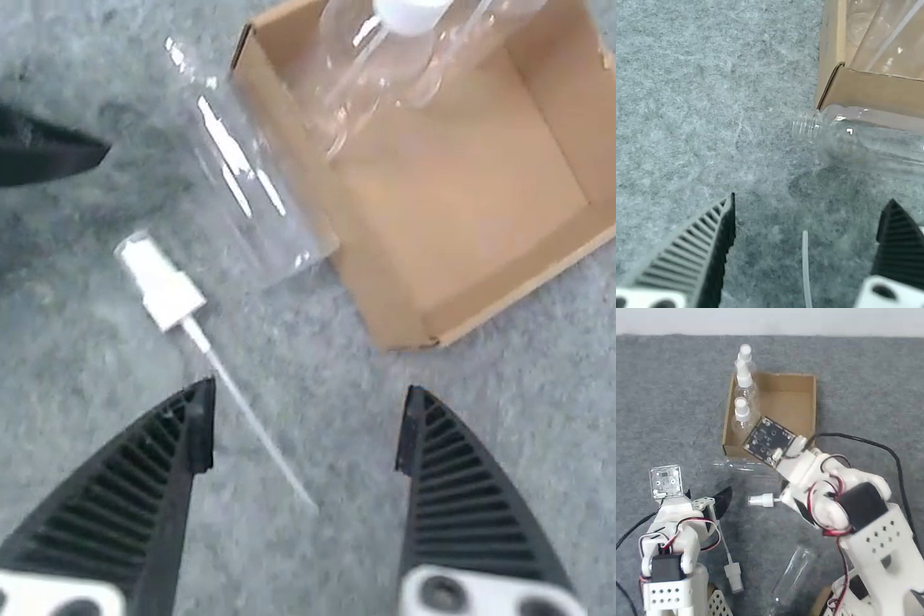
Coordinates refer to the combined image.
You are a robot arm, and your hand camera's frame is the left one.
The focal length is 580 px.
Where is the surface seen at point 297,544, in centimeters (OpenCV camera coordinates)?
(-0.5, 11.0, 27.0)

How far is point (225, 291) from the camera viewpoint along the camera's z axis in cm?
27.1

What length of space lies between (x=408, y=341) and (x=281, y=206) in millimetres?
89

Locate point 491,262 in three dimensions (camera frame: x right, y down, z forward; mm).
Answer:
(99, -24, 316)

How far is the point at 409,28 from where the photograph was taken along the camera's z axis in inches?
7.86

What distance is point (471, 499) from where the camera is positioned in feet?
0.316

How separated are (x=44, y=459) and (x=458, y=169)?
248 millimetres

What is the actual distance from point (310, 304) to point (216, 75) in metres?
0.119

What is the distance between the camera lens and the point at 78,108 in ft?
0.847

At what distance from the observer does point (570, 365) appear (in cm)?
32.7

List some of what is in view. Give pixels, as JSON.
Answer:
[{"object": "uncapped clear bottle", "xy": [259, 179]}]

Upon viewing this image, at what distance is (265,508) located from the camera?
10.51 inches

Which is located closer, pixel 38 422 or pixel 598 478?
pixel 38 422

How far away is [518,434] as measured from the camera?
0.312 meters

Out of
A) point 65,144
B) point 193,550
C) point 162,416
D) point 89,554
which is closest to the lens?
point 89,554

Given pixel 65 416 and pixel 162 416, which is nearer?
pixel 162 416

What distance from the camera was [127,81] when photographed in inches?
10.47
